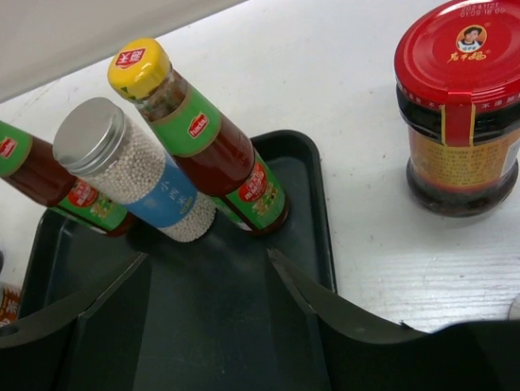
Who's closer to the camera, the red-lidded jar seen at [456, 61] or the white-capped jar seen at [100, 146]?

the red-lidded jar

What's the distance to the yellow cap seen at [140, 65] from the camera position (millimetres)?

185 mm

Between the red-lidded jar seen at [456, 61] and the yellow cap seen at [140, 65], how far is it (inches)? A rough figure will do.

6 in

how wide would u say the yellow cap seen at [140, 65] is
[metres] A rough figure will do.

0.03 m

